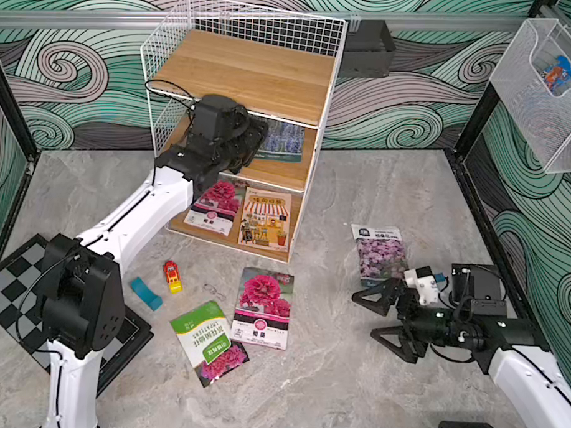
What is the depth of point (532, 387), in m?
0.51
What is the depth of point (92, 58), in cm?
107.1
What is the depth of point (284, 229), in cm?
106.5
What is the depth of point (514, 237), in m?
1.06
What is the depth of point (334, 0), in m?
0.96
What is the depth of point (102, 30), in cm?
102.1
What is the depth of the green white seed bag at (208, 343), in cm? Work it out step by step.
True size: about 10.5 cm
Edges: (184, 355), (233, 331)
Apparent size = sqrt((233 - 184)^2 + (355 - 331)^2) = 55 px
Focal length: about 450 px
Depth = focal length * true size / apparent size = 450 * 10.5 / 55 = 85.9 cm
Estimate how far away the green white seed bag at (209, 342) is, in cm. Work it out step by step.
True size: about 14.5 cm
Edges: (193, 309), (225, 374)
Apparent size = sqrt((225 - 193)^2 + (374 - 309)^2) = 72 px
Depth = focal length * true size / apparent size = 450 * 14.5 / 72 = 90.6 cm
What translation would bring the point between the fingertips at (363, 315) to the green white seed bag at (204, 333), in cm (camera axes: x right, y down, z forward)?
-28.7, 6.4, 10.1
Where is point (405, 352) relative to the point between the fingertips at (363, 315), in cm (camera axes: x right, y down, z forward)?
5.1, 4.5, -5.8
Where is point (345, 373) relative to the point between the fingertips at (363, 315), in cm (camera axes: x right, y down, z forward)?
-1.7, 12.7, 5.6
